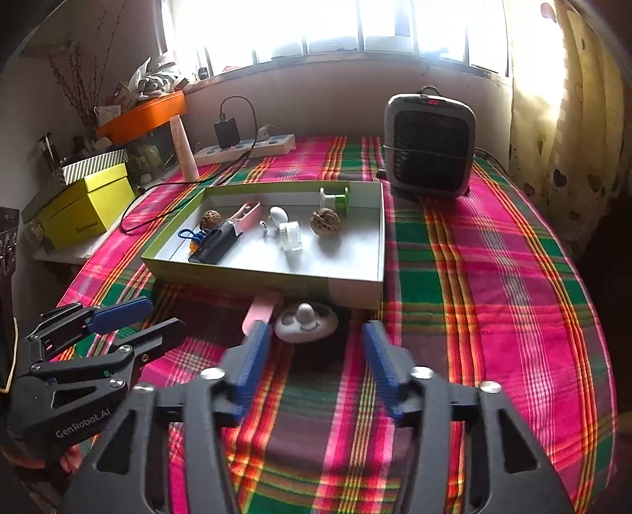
[INFO] closest to lens, the point at (156, 232) or the point at (292, 369): The point at (292, 369)
[INFO] real distance the point at (392, 458) to the point at (425, 125): 314 mm
[INFO] camera range to the point at (352, 425): 125 mm
[INFO] the point at (201, 282) distance to camera: 211 mm
[INFO] nearest to cam (the point at (234, 136)|the point at (392, 458)): The point at (392, 458)
